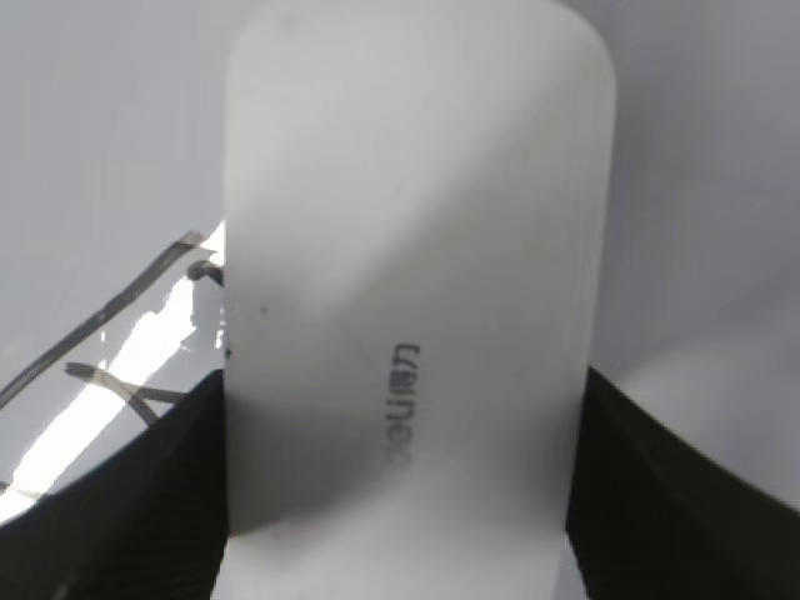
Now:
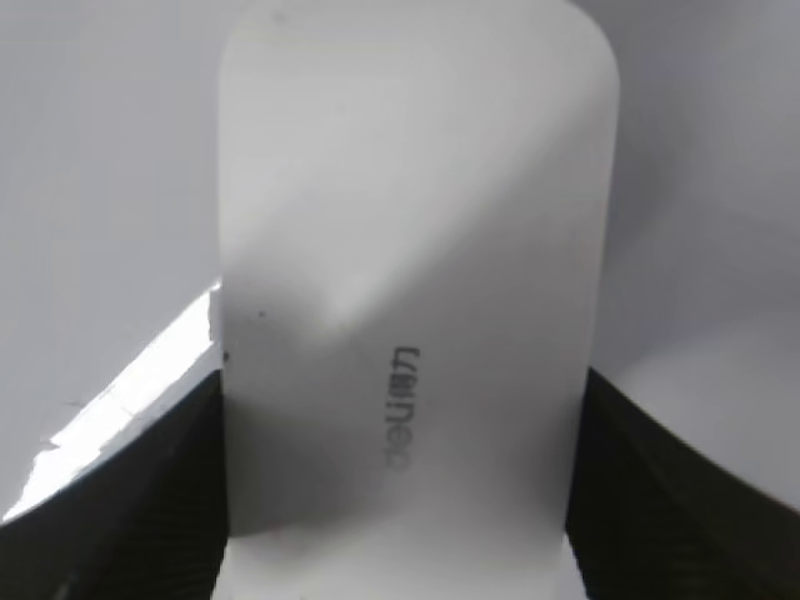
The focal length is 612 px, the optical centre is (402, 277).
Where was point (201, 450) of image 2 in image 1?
on the gripper
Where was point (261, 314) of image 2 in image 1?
moved
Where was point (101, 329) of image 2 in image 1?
out of view
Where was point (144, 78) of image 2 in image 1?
out of view
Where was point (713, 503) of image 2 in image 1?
on the gripper
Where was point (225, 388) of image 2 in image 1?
on the gripper
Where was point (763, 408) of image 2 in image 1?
hidden
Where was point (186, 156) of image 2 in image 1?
out of view
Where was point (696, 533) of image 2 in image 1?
on the gripper
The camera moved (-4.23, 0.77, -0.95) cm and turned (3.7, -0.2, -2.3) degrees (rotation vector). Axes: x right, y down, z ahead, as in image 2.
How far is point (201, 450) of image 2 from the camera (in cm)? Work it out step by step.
Match in image 1: it moves with the camera, so can't triangulate
Estimated depth ≈ 9.2 cm
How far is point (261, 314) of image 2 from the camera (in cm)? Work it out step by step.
Match in image 1: it moved, so can't triangulate
Estimated depth ≈ 9.7 cm
